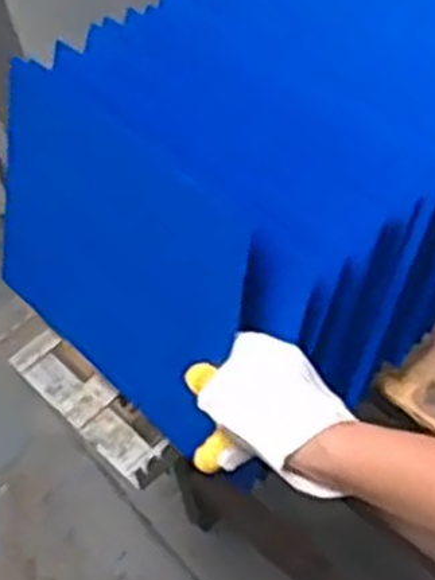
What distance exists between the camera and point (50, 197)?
30.50 inches

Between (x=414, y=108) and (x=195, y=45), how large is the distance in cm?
18.1

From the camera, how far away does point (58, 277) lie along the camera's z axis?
785mm

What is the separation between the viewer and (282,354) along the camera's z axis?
1.947ft

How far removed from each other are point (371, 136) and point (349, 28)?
9.6cm

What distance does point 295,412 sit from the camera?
1.832ft

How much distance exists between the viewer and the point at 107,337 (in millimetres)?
772

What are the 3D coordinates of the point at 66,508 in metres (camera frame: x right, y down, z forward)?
(-0.250, 0.362, 1.673)

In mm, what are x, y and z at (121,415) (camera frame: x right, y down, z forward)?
(-74, 98, 779)

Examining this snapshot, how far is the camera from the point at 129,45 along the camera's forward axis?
0.754 metres

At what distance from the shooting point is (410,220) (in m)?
0.655

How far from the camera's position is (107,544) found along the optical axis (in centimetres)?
162.8

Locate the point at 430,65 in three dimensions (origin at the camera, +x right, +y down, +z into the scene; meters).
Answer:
(0.160, -0.169, 0.713)

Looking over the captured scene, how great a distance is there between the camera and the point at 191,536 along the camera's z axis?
5.055 ft
